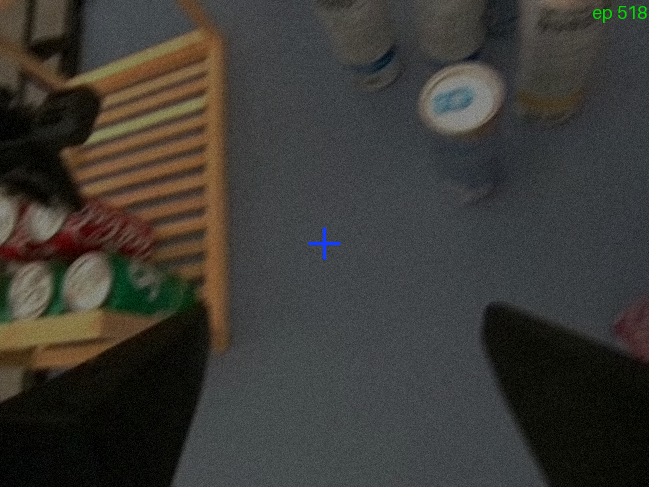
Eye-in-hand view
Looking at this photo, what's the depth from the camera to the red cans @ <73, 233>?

40.0 centimeters

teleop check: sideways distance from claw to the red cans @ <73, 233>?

left by 22.6 centimeters

